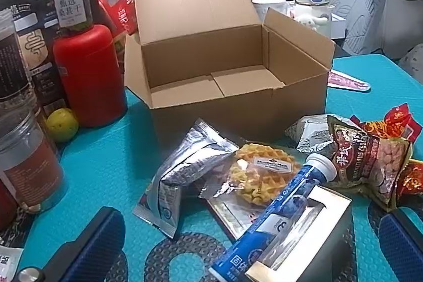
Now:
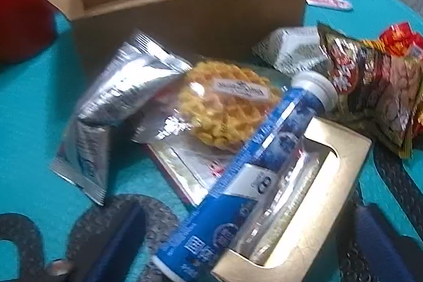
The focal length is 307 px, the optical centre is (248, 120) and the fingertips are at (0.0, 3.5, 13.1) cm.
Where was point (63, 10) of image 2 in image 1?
[146, 102]
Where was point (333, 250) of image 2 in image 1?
[328, 271]
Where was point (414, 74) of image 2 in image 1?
[398, 151]
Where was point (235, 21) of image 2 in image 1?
[271, 110]
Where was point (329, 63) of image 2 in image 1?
[335, 145]
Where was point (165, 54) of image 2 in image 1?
[220, 138]
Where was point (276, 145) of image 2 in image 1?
[291, 203]
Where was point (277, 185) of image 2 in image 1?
[290, 227]
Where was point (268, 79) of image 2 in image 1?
[293, 156]
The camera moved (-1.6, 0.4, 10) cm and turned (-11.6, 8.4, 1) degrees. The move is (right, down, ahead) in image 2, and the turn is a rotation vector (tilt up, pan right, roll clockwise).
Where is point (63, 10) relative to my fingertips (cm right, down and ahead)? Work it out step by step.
Same point in image 1: (146, 102)
Lens distortion: too large to triangulate
Depth ≈ 20.0 cm
Right of the camera ≈ -14.6 cm
Down from the camera ≈ -8.7 cm
Offset = (right, down, depth) - fingertips = (-14.6, -8.7, 20.0) - (0.0, 3.5, 13.1) = (-14.6, -12.2, 6.9) cm
Between the fingers? no
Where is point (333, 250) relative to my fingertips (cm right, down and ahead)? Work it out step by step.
Same point in image 1: (328, 271)
Lens distortion: too large to triangulate
Depth ≈ 16.9 cm
Right of the camera ≈ 5.2 cm
Down from the camera ≈ 7.9 cm
Offset = (right, down, depth) - fingertips = (5.2, 7.9, 16.9) - (0.0, 3.5, 13.1) = (5.2, 4.4, 3.8) cm
Between the fingers? no
